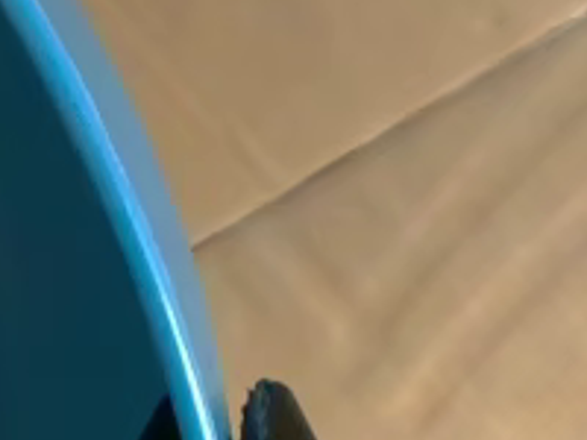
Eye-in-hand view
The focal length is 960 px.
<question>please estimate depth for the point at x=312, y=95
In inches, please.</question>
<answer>12.0 in</answer>
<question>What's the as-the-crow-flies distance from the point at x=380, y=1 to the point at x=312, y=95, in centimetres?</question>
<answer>3.9 cm</answer>
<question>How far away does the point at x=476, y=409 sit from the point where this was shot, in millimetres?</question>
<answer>363 mm</answer>
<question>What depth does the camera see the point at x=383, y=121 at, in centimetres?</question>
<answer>30.4 cm</answer>
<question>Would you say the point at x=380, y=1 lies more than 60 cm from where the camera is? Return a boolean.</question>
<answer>False</answer>
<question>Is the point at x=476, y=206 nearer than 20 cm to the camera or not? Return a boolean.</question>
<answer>False</answer>
